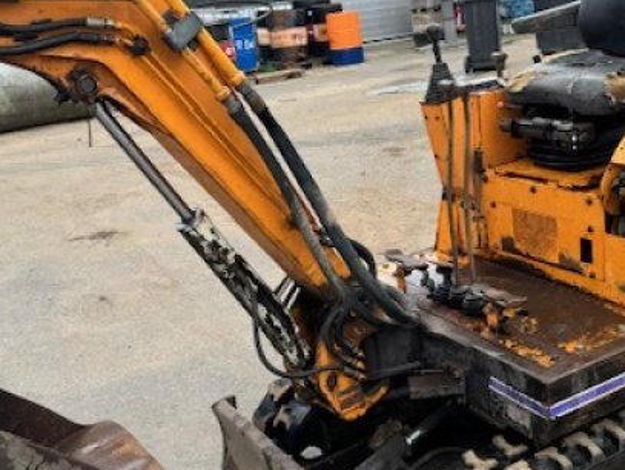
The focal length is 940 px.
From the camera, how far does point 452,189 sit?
3.87 m

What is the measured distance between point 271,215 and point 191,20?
0.66 m

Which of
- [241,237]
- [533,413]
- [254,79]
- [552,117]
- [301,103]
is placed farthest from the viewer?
[254,79]

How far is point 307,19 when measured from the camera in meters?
18.3

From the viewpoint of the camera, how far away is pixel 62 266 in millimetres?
7411

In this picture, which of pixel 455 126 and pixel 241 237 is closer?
pixel 455 126

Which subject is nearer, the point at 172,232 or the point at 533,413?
the point at 533,413

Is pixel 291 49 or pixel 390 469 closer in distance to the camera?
pixel 390 469

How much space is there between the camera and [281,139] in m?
2.89

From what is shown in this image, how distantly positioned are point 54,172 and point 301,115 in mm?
3635

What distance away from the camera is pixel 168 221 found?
8.33 metres

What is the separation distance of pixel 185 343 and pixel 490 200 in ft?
7.94

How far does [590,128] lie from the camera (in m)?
3.46

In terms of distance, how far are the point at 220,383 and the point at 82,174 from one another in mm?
6157

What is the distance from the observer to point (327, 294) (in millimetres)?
3219

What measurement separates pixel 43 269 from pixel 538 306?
4.87 meters

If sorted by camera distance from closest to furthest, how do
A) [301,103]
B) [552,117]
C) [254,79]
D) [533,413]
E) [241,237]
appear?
[533,413] < [552,117] < [241,237] < [301,103] < [254,79]

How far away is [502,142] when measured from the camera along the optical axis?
153 inches

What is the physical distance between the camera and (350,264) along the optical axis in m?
3.11

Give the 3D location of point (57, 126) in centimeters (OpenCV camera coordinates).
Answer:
(-371, -158, 1409)

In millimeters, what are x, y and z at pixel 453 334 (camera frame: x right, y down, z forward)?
(507, 356, 3350)

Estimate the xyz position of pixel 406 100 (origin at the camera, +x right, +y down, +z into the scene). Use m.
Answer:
(1.32, -1.88, 13.16)

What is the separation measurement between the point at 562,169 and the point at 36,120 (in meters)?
11.5
